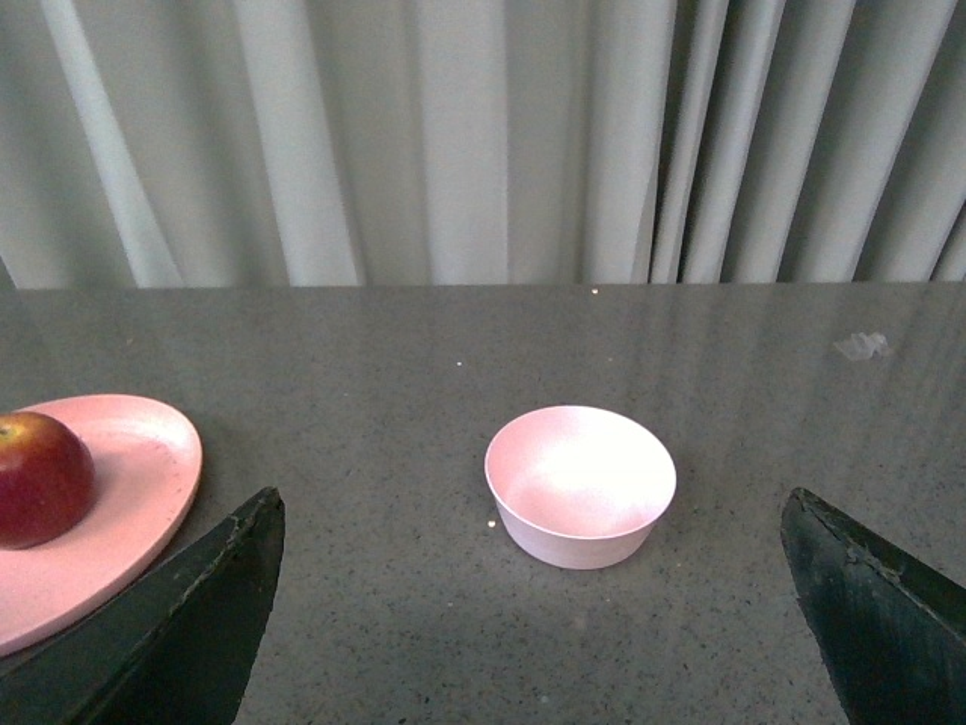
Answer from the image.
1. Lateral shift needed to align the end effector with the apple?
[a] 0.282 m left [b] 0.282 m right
[a]
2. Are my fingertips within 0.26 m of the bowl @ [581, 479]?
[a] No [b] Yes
[a]
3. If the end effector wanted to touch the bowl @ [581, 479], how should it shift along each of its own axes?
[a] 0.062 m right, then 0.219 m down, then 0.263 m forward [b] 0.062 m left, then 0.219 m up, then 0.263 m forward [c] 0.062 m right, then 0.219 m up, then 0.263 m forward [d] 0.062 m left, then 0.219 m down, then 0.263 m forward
[a]
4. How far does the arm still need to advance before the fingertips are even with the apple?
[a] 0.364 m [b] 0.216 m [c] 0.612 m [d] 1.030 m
[b]
